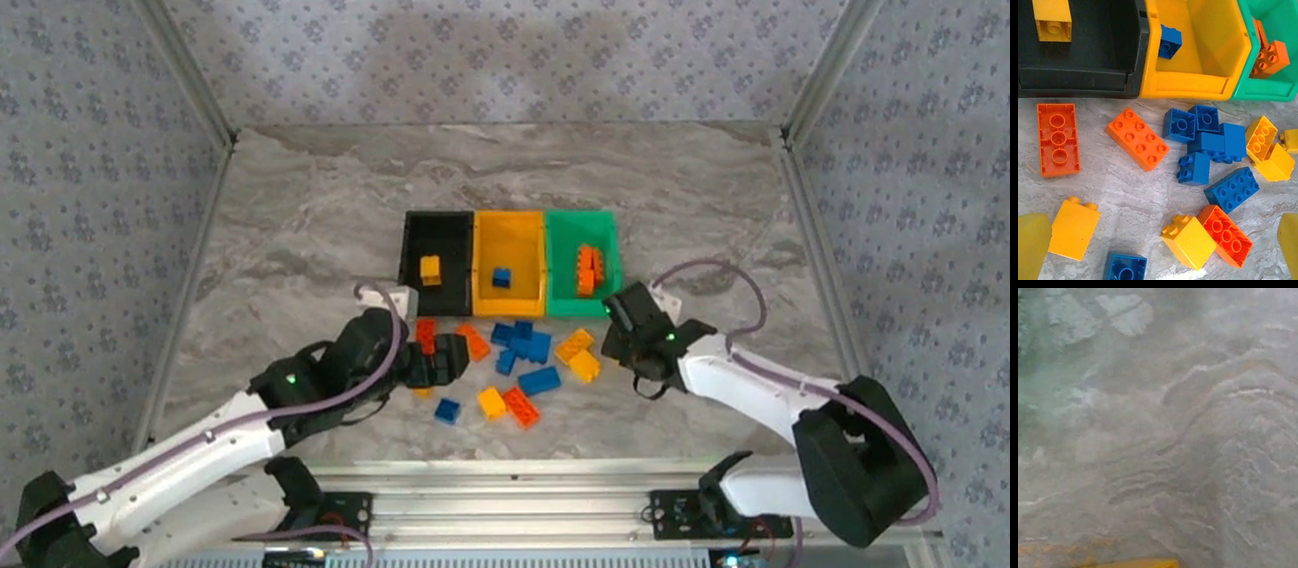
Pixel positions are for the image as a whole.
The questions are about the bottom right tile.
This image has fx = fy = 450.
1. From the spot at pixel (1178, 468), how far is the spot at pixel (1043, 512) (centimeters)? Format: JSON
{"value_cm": 4.1}
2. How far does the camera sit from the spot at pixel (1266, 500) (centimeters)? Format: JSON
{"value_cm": 11.8}
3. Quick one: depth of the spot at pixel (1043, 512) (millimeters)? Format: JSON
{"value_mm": 125}
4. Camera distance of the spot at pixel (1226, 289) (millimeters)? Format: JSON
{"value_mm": 125}
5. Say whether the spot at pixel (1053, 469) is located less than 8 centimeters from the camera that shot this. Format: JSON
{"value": false}
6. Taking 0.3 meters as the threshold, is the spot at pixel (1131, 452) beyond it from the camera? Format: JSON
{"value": false}
